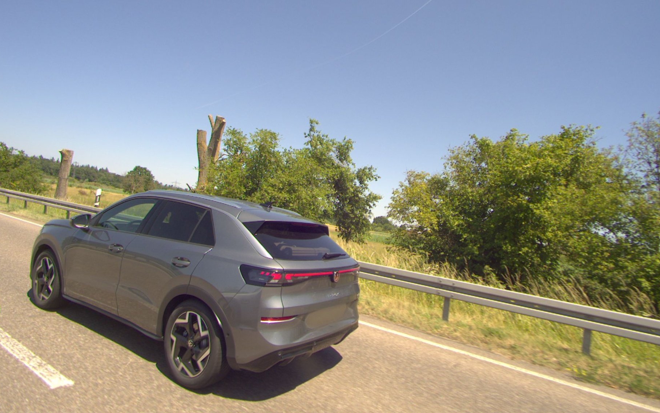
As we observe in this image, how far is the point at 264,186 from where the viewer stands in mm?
15509

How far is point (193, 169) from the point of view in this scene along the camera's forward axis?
50.6 feet

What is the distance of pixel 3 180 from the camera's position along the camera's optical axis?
31.8m

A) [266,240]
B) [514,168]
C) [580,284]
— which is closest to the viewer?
[266,240]

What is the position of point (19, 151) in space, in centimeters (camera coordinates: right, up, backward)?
(-2989, 510, -3518)

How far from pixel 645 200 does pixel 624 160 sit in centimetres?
121

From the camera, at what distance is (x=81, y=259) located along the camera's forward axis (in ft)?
12.7

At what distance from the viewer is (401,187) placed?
17.9 meters

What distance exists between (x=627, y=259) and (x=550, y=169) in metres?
4.41

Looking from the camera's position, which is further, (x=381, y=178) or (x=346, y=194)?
(x=381, y=178)

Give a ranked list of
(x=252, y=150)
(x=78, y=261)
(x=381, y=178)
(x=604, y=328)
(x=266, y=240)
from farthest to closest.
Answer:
(x=381, y=178) → (x=252, y=150) → (x=604, y=328) → (x=78, y=261) → (x=266, y=240)

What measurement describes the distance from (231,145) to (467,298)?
14983mm

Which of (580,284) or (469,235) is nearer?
(580,284)

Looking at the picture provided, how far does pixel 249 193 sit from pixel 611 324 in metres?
16.4

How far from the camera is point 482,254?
15.1 metres

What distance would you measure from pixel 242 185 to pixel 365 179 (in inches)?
420

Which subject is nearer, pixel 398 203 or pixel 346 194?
pixel 398 203

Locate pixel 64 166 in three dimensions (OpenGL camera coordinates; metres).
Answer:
(-20.65, 2.96, -28.28)

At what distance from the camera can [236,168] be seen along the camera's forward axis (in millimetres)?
16471

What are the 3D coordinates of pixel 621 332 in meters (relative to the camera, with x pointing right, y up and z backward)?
(3.91, -1.62, -4.71)

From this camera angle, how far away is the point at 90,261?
3749 mm

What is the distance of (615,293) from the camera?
27.3ft

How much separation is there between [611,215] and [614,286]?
62.7 inches
